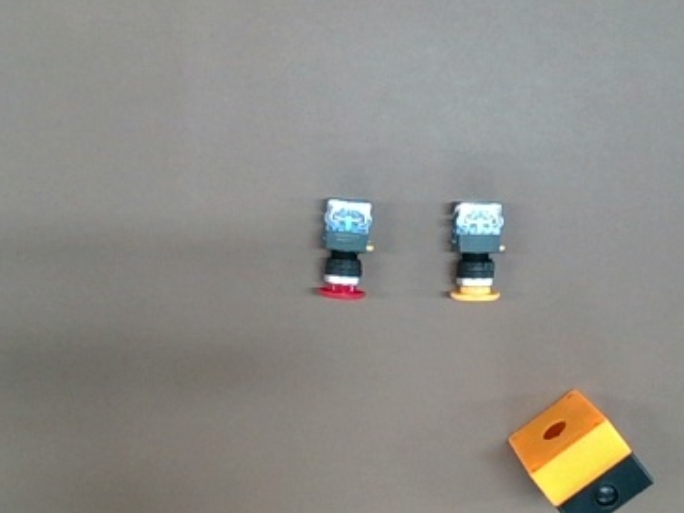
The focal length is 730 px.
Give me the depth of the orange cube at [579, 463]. 53.4 centimeters
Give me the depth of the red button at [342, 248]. 56.1 centimeters
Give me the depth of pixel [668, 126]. 56.8 centimeters
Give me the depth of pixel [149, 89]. 56.0 centimeters
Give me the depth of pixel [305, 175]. 57.2 centimeters
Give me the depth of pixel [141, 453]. 60.6 centimeters
